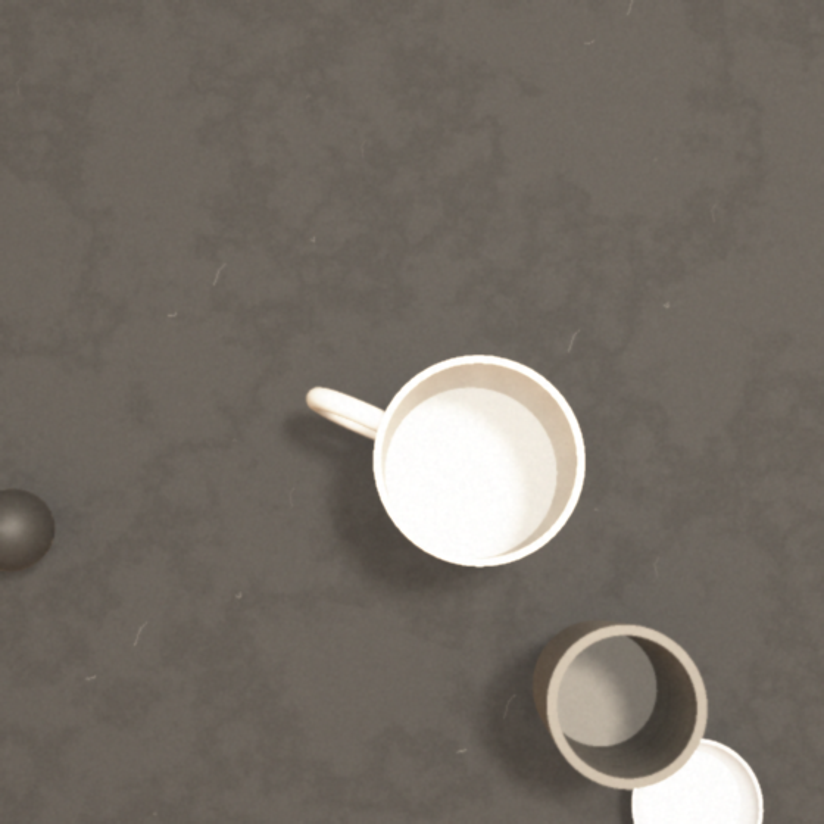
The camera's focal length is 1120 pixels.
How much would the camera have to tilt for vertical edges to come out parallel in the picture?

Roughly 82°

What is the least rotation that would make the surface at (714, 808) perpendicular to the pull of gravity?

Roughly 0°

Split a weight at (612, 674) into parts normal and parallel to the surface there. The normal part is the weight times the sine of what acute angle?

Roughly 90°

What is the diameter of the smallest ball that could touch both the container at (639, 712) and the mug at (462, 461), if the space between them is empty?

Roughly 4.2 centimetres

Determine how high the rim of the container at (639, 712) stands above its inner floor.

Roughly 7.3 centimetres

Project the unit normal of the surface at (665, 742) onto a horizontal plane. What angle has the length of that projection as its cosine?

Roughly 1°

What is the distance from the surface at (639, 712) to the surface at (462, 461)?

Roughly 15.0 centimetres

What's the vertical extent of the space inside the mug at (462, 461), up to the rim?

Roughly 7.1 centimetres

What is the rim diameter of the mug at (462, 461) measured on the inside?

Roughly 8.6 centimetres

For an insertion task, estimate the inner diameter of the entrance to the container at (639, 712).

Roughly 6.0 centimetres

